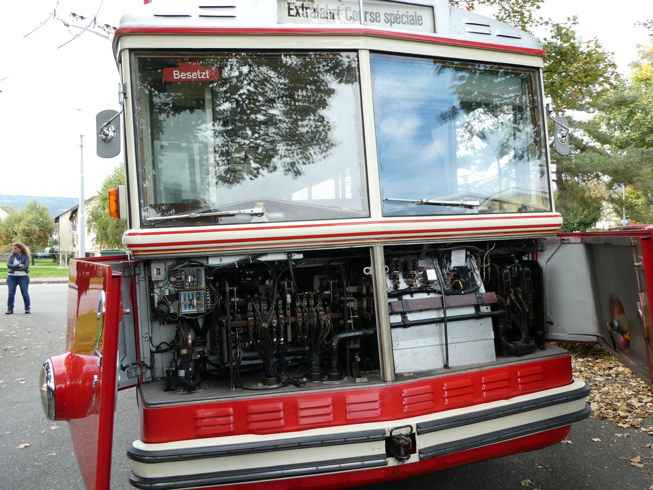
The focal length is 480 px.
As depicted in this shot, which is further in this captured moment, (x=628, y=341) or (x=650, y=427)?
(x=650, y=427)

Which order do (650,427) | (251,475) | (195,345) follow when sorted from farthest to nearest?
1. (650,427)
2. (195,345)
3. (251,475)

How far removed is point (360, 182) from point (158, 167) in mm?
1191

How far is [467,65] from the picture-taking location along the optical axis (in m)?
3.26

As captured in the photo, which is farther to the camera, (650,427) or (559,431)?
(650,427)

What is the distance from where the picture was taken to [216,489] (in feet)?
7.95

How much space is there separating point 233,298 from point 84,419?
3.50 feet

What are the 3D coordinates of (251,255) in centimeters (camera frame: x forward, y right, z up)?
(277, -43, -6)

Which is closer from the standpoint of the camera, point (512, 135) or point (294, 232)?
point (294, 232)

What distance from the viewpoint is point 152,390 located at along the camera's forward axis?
284cm

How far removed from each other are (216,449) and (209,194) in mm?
1399

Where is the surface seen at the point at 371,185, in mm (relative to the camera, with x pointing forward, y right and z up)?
(2905, 266, 355)

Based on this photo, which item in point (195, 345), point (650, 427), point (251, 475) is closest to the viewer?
point (251, 475)

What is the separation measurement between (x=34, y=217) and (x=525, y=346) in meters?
74.8

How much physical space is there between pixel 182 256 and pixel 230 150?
0.70 meters

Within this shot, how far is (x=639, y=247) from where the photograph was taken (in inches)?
106

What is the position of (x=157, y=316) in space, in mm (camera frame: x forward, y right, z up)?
(2898, -1028, -437)

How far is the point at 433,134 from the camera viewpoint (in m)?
3.20

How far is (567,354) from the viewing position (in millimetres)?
3221

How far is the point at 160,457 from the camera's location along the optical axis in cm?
233

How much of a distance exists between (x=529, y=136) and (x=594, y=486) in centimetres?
253

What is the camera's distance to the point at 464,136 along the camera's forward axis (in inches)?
132

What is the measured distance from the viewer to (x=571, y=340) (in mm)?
3486
